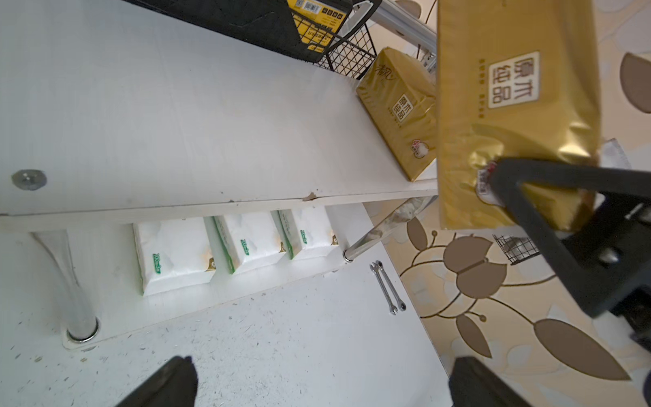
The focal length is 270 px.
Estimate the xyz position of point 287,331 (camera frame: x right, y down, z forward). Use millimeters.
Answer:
(-74, 235, 519)

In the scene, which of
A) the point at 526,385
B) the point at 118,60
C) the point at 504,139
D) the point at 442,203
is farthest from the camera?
the point at 526,385

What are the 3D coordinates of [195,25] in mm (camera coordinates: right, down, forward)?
(-129, -164, 276)

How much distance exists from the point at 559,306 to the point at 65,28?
835mm

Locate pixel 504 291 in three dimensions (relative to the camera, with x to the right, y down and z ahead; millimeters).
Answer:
(429, 198, 642)

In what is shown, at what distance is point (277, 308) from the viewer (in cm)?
53.3

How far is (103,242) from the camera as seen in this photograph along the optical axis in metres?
0.378

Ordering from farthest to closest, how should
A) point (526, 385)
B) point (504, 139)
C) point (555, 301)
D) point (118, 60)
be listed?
point (526, 385)
point (555, 301)
point (118, 60)
point (504, 139)

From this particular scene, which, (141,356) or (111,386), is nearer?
(111,386)

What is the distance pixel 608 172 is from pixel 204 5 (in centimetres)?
35.9

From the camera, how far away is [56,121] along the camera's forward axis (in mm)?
156

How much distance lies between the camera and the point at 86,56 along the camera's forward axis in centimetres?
18.8

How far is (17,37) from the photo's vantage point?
0.553ft

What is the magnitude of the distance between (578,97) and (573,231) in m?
0.061

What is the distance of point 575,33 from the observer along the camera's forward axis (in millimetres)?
135

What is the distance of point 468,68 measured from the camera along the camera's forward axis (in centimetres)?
16.2

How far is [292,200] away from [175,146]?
92mm

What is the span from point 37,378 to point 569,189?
55.0 cm

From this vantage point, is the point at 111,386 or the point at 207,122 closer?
the point at 207,122

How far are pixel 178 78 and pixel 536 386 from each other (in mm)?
856

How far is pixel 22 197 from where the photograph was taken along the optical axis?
129 mm

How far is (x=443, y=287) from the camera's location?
2.470ft

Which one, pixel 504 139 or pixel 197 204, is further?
pixel 197 204
